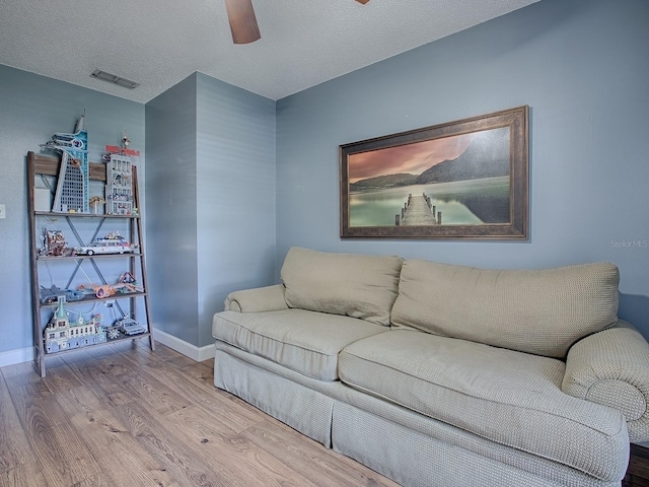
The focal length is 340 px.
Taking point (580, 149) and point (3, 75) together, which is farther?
point (3, 75)

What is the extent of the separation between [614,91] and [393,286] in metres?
1.53

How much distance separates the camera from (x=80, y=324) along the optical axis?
288cm

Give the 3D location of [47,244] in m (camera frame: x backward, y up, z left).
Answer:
(-2.80, 0.00, 2.26)

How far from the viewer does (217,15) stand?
209 cm

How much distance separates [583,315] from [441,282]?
632 mm

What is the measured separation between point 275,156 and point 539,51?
2269mm

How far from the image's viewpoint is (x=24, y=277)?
2836 millimetres

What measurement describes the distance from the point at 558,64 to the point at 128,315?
155 inches

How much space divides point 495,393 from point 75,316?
11.1 ft

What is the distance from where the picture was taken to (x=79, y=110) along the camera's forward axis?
10.0 ft

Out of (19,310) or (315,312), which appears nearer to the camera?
(315,312)

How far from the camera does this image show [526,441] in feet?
3.69

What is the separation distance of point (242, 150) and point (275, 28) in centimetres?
116

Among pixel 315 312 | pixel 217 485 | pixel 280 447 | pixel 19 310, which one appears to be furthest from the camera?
pixel 19 310

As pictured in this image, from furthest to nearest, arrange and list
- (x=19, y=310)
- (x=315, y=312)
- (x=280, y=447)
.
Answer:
(x=19, y=310) > (x=315, y=312) > (x=280, y=447)

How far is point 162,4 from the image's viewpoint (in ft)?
6.50

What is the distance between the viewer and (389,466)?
147 cm

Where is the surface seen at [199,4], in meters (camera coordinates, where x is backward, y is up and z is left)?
(-1.98, 1.37, 0.72)

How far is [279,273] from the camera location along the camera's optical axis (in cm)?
343

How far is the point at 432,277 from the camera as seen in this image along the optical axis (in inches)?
76.4

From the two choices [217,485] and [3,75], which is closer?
[217,485]

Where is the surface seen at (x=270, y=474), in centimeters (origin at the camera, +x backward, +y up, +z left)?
(-151, -101, 24)
